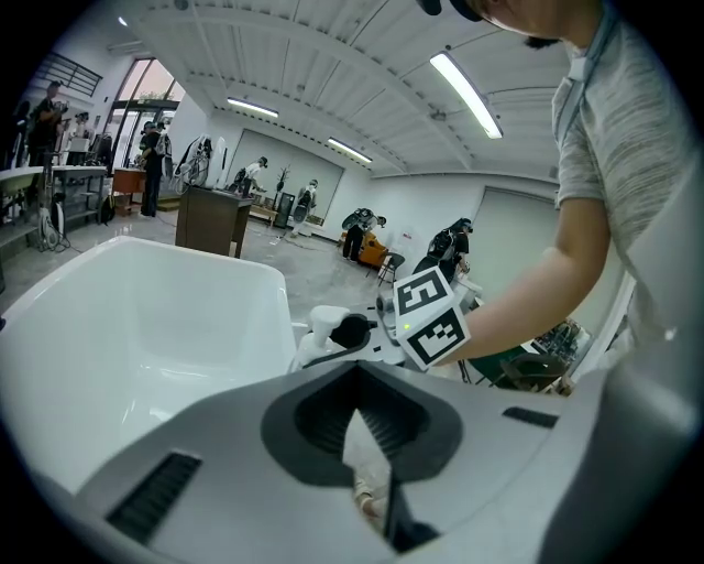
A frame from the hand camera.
**Compare the depth of the surface at (433, 291) and the surface at (220, 300); which is closer to the camera?**
The surface at (433, 291), by the look of it.

**Estimate the camera's range to the surface at (249, 317). In mm, please.**
About 615 millimeters.

**Find out if the surface at (270, 224) is farther than 10000 millimeters from the camera
(yes/no)**
No

**Check which of the surface at (307, 130) and the surface at (422, 324) is farther from the camera.**
The surface at (307, 130) is more distant.

